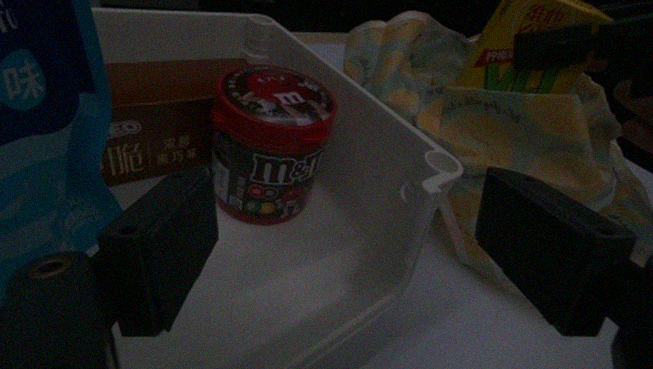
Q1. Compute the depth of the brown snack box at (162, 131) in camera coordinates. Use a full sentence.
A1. The camera depth at the brown snack box at (162, 131) is 19.2 cm.

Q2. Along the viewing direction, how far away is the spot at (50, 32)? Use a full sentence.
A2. Looking through the camera, the spot at (50, 32) is about 10.3 cm away.

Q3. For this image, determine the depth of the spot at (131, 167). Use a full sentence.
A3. The distance between the lens and the spot at (131, 167) is 19.5 cm.

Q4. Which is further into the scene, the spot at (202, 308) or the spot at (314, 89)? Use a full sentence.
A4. Seen from the camera, of the spot at (202, 308) and the spot at (314, 89) the further one is the spot at (314, 89).

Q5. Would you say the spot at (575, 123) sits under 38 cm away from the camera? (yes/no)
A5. Yes.

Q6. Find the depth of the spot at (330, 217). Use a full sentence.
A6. From the lens, the spot at (330, 217) is about 22.3 cm away.

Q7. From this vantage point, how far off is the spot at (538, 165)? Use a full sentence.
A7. The camera depth at the spot at (538, 165) is 19.2 cm.

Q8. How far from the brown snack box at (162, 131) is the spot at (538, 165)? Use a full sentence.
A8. The 3D distance between the spot at (538, 165) and the brown snack box at (162, 131) comes to 21.8 cm.

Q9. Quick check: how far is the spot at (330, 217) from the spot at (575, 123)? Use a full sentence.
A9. The spot at (575, 123) lies at a distance from the spot at (330, 217) of about 14.9 cm.

